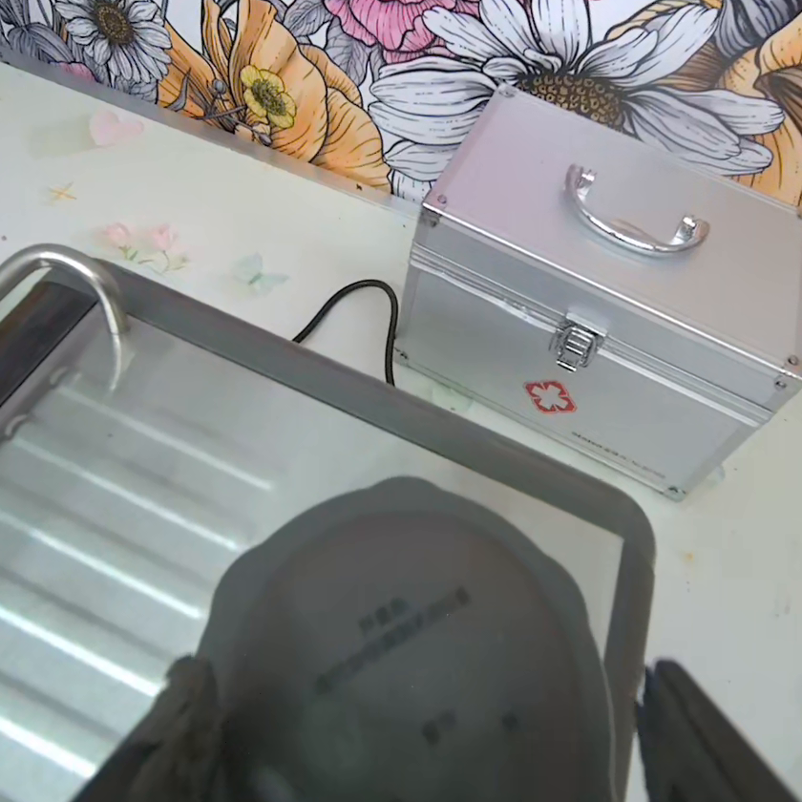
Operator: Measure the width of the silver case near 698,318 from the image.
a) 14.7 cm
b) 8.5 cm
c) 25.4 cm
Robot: c
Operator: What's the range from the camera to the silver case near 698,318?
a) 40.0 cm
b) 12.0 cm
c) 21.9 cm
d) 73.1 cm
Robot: a
